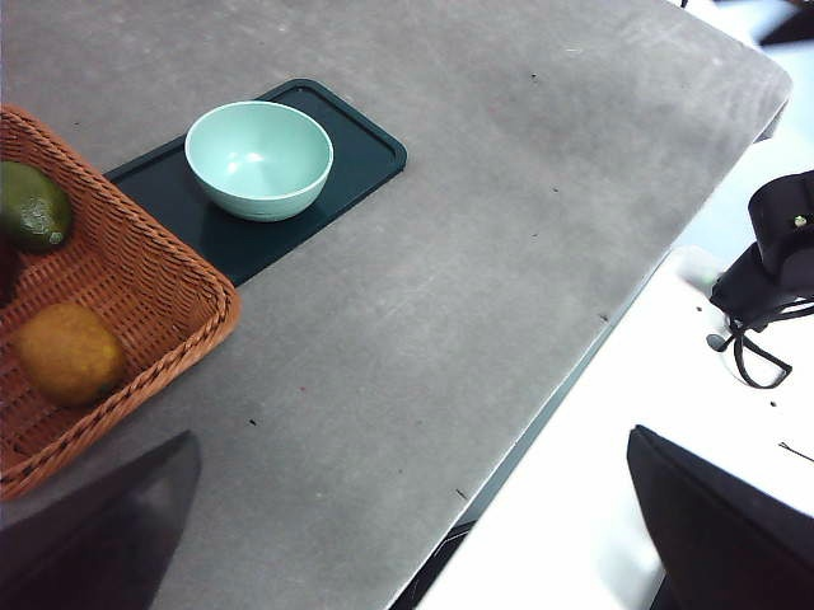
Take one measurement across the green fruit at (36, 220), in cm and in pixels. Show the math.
Physical span ~ 6.1 cm
Edges: (36, 169), (36, 252)
Span in the image = 252 - 169 = 83 px
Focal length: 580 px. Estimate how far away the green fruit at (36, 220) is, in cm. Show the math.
Distance = focal length * physical span / span in the image = 580 * 6.1 / 83 = 42.6 cm
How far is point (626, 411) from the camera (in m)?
0.48
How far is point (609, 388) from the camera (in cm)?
48.7
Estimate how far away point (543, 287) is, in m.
0.54
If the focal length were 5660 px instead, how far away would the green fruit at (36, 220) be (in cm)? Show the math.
Distance = focal length * physical span / span in the image = 5660 * 6.1 / 83 = 416.0 cm
